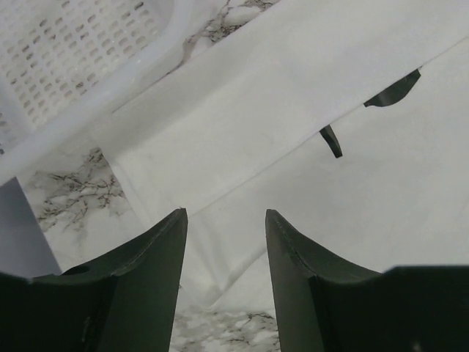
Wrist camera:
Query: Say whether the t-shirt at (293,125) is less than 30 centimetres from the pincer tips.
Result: yes
